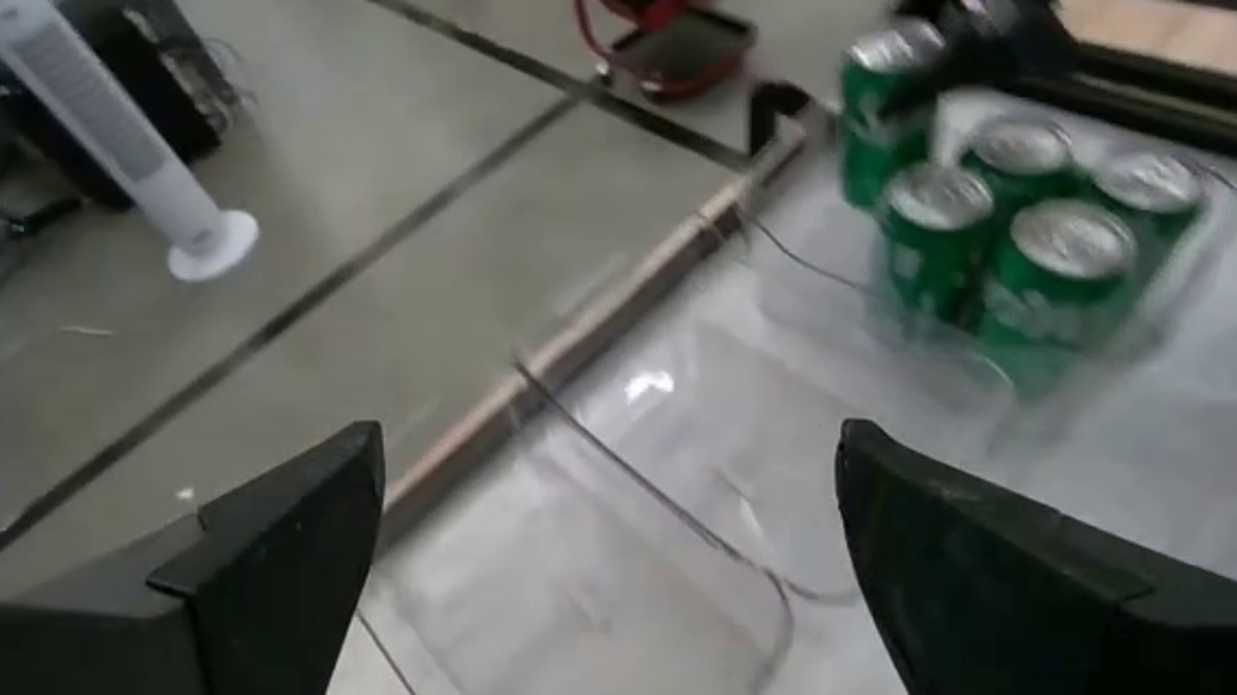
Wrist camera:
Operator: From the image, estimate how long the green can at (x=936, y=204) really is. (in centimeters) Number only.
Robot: 10.0
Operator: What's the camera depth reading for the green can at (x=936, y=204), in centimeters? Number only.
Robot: 41.9
